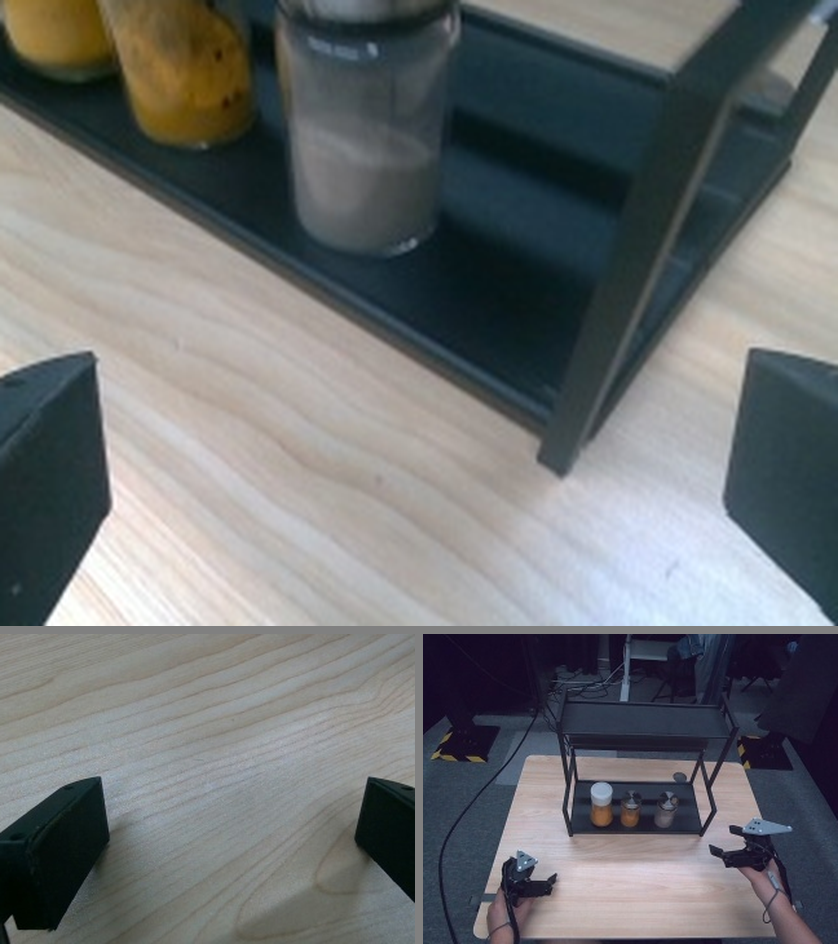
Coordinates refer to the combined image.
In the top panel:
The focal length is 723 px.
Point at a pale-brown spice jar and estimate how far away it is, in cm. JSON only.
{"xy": [365, 90], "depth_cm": 22.5}
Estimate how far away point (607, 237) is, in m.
0.280
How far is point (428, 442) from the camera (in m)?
0.240
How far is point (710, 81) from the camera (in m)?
0.124
